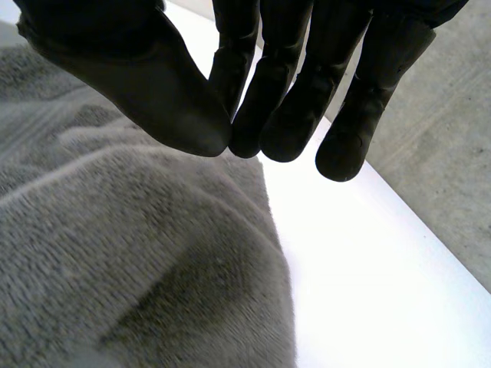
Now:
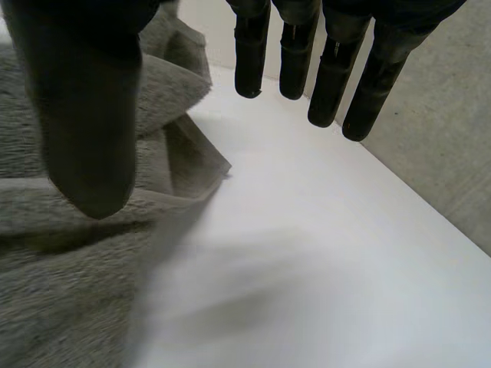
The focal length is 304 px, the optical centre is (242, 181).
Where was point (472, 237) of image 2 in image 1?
[396, 189]
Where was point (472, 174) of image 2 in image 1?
[403, 133]
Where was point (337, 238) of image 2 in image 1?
[280, 166]
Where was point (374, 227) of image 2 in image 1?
[314, 165]
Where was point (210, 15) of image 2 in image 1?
out of view
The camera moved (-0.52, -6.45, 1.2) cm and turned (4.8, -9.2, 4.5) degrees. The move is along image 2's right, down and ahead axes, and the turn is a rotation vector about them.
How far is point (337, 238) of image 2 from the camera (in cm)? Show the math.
Same point in image 1: (280, 166)
Lens distortion: small
With the camera's turn undone = (280, 166) rotated by (-4.8, 9.2, -4.5) degrees = (331, 186)
Parallax in y = 186 - 238 = -52 px
Pixels from centre = 186 - 181 = 5 px
Depth = (focal length × move down - pixels from centre × move ahead) / parallax = (304 × (-6.45) - 5 × 1.2) / (-52) = (-1960.8 - 6) / (-52) = -1966.8 / (-52) = 37.8 cm
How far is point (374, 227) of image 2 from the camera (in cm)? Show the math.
Same point in image 1: (314, 165)
Lens distortion: small
With the camera's turn undone = (314, 165) rotated by (-4.8, 9.2, -4.5) degrees = (367, 182)
Parallax in y = 182 - 227 = -45 px
Pixels from centre = 182 - 181 = 1 px
Depth = (focal length × move down - pixels from centre × move ahead) / parallax = (304 × (-6.45) - 1 × 1.2) / (-45) = (-1960.8 - 1.2) / (-45) = -1962 / (-45) = 43.6 cm
